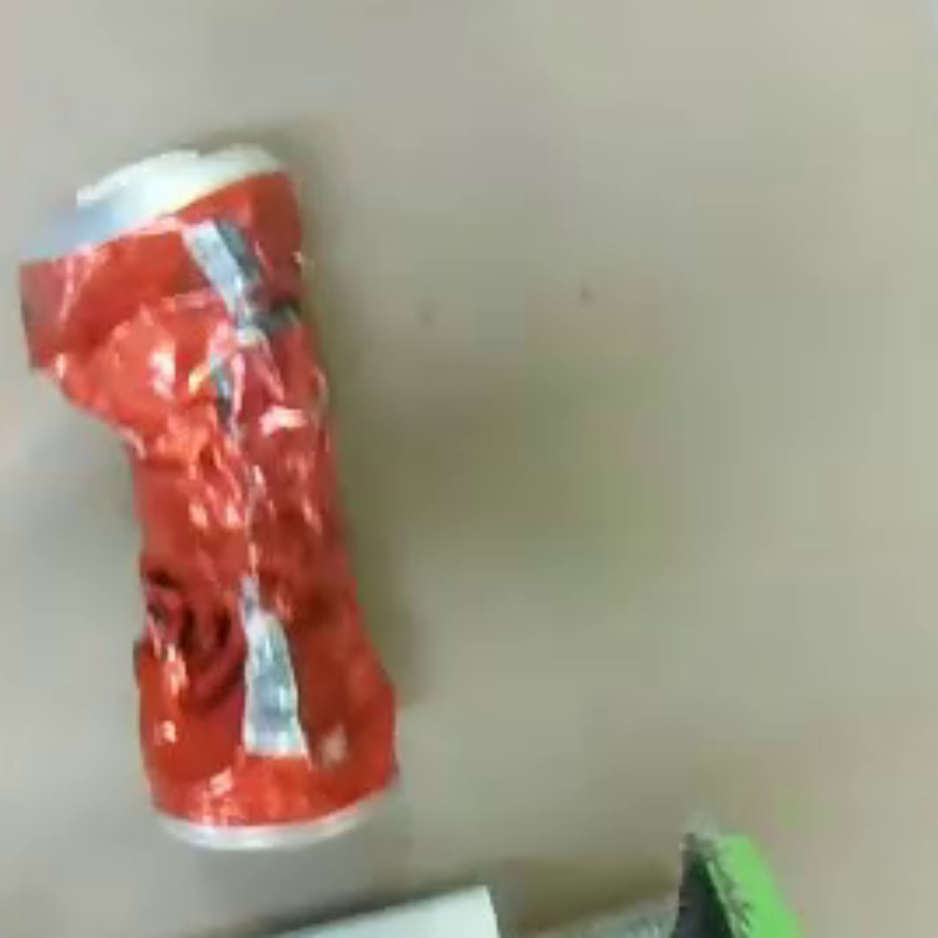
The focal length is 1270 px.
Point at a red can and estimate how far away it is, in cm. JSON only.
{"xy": [215, 540], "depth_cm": 23.1}
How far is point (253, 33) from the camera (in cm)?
24.5
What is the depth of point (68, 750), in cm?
28.8
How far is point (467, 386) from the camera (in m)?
0.26
